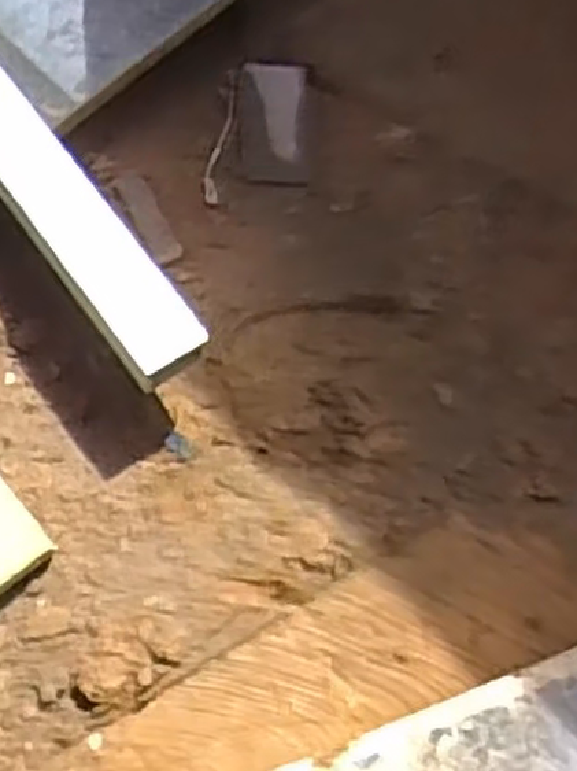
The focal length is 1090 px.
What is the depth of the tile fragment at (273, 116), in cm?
67.9
